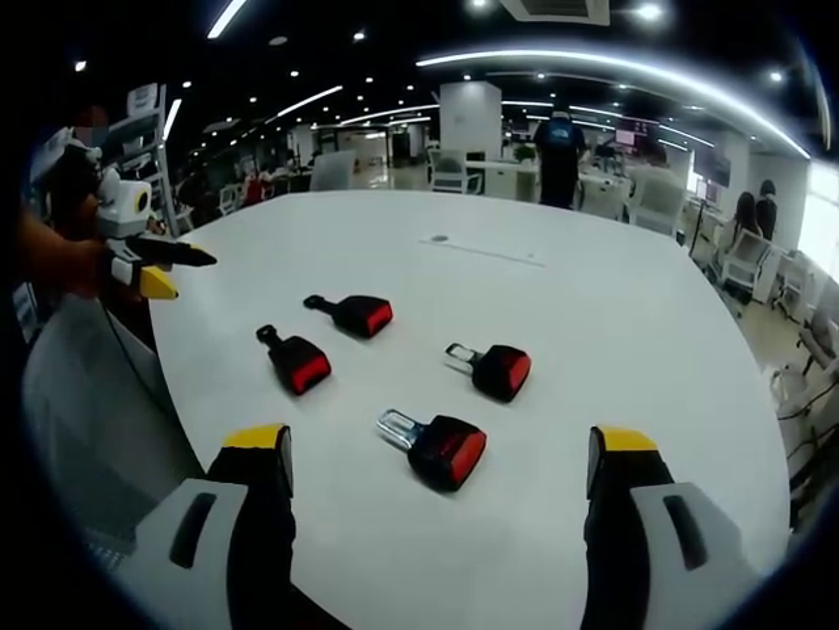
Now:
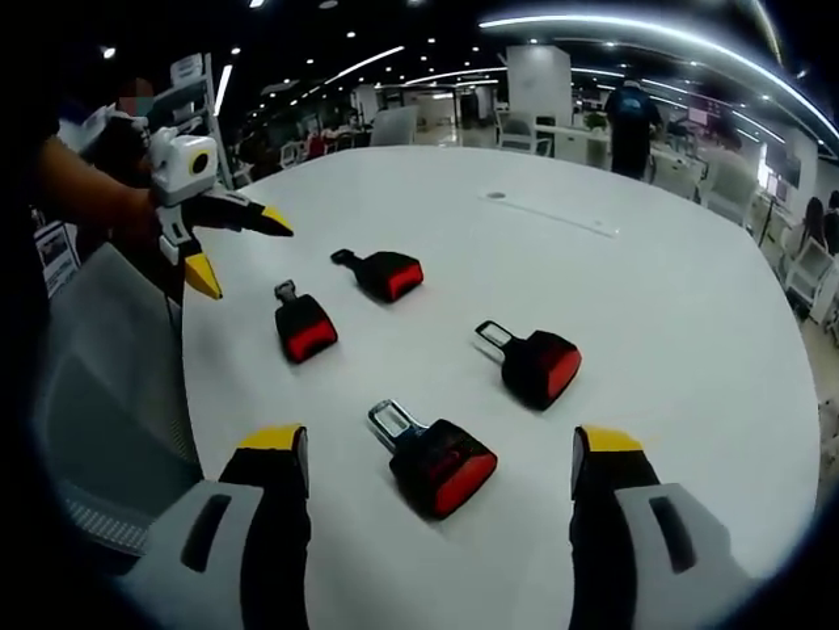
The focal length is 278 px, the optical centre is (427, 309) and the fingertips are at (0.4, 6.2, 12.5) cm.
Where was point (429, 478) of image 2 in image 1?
[440, 459]
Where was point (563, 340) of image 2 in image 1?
[514, 349]
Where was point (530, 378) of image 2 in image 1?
[495, 379]
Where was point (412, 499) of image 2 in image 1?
[428, 480]
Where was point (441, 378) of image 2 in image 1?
[426, 390]
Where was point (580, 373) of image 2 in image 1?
[532, 372]
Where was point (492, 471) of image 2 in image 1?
[484, 446]
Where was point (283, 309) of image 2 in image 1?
[275, 350]
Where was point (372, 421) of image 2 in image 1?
[381, 428]
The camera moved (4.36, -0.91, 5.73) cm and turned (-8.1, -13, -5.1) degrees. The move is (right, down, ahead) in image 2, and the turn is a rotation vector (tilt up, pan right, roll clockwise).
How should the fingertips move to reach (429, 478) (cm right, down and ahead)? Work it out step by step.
Same point in image 1: (440, 459)
Lens distortion: significant, but it mostly cancels in the depth
Without the rotation = (440, 459) rotated by (8.1, 13, 5.1) degrees = (491, 418)
Disparity in x = 491 - 429 = 62 px
Pixels from centre = 491 - 427 = 64 px
Depth = (focal length * move right - pixels from centre * move ahead) / disparity = (278 * 4.36 - 64 * 5.73) / 62 = (1212.08 - 366.72) / 62 = 845.36 / 62 = 13.6 cm
Right of the camera ≈ 0.1 cm
Down from the camera ≈ 9.6 cm
Offset = (right, down, depth) - fingertips = (0.1, 9.6, 13.6) - (0.4, 6.2, 12.5) = (-0.3, 3.4, 1.1) cm
Would closing now pinch that exact spot? no
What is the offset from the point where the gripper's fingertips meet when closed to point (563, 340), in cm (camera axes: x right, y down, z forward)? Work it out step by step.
Same point in image 1: (514, 349)
Lens distortion: too large to triangulate
Depth ≈ 19.4 cm
Right of the camera ≈ 10.4 cm
Down from the camera ≈ 2.4 cm
Offset = (right, down, depth) - fingertips = (10.4, 2.4, 19.4) - (0.4, 6.2, 12.5) = (10.0, -3.8, 6.9) cm
Would closing now pinch that exact spot? no
